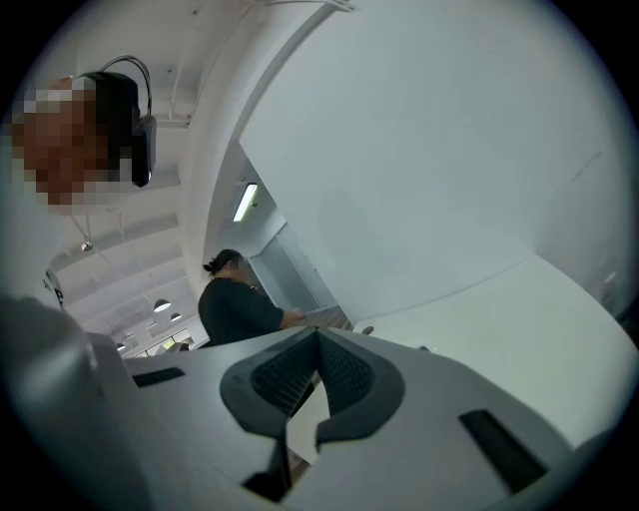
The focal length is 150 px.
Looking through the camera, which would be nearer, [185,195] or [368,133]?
[368,133]

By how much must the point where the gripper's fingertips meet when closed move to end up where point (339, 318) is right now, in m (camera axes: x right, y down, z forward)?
(0.494, 1.393, 3.032)

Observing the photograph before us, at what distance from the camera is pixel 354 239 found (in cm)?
64.8

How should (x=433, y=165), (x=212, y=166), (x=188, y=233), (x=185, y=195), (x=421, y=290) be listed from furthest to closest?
(x=188, y=233), (x=185, y=195), (x=212, y=166), (x=421, y=290), (x=433, y=165)

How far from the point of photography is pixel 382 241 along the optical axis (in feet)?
1.903

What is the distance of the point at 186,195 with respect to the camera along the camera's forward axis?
200.1 centimetres

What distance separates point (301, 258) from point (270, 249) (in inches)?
51.16

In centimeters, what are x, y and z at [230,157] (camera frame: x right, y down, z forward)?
(-72.3, -79.5, 101.1)

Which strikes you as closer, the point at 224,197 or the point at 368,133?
the point at 368,133

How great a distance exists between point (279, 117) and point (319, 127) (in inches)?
11.78

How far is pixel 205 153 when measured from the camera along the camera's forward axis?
1170 mm

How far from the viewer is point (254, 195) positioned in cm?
308.4

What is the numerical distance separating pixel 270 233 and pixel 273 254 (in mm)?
749

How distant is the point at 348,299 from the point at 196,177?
2.207 meters

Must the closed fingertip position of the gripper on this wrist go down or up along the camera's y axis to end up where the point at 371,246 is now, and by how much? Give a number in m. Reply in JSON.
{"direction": "up", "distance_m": 0.084}

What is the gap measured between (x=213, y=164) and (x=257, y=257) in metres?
4.403

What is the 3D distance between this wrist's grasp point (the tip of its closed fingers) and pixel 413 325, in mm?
556

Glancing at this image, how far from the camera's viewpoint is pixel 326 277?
32.00 inches

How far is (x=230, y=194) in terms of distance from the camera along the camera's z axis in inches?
56.16

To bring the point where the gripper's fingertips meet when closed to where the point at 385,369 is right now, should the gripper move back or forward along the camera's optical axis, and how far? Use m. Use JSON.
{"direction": "back", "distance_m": 0.047}

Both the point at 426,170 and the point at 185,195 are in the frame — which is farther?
the point at 185,195

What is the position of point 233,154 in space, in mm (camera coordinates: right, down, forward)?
(-693, -814, 1003)

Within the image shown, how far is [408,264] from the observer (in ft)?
1.788

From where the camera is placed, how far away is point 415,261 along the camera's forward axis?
1.726ft

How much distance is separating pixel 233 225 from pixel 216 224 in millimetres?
2669

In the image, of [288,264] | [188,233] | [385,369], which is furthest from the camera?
[288,264]

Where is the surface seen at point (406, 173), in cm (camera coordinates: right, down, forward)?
(31.4, -28.4, 44.8)
